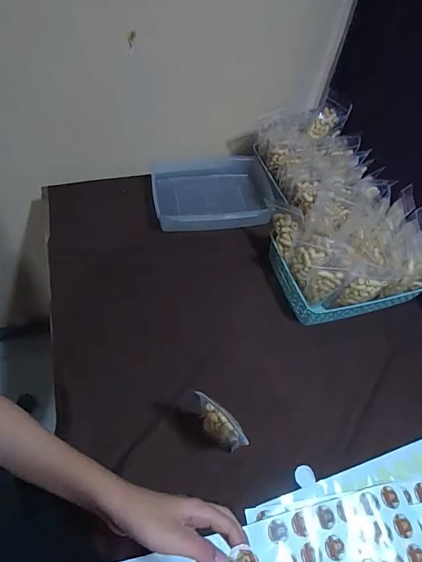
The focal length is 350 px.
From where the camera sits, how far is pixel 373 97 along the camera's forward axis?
84.4cm

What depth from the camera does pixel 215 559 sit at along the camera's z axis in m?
0.31

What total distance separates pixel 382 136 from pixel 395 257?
1.113 ft

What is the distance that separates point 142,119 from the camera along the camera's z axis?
0.69m

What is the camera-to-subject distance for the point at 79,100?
633 millimetres

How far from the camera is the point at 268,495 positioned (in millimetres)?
552

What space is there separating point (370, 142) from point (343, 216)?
24.5 centimetres

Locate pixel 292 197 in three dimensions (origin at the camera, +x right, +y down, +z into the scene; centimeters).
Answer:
(19.2, -19.8, 82.1)

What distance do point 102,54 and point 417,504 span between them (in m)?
0.83

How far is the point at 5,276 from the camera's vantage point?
117.2cm

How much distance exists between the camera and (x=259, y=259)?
80.9 centimetres

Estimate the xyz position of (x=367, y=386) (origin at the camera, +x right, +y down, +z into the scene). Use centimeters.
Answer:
(29.8, 20.0, 66.2)

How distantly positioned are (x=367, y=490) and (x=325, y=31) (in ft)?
3.64

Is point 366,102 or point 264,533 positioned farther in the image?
point 366,102

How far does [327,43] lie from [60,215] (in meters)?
0.91

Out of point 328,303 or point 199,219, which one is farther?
point 199,219

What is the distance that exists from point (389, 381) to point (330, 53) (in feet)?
3.12

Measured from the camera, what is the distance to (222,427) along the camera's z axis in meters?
0.50

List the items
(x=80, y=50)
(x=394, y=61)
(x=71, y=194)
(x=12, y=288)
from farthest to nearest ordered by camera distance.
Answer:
(x=12, y=288) → (x=71, y=194) → (x=394, y=61) → (x=80, y=50)

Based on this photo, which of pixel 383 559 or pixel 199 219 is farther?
pixel 199 219

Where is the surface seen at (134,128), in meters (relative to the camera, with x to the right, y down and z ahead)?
(-0.160, -0.320, 0.730)

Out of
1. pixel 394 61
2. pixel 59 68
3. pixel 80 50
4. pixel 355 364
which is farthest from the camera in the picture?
pixel 394 61

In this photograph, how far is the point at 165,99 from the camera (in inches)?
24.70
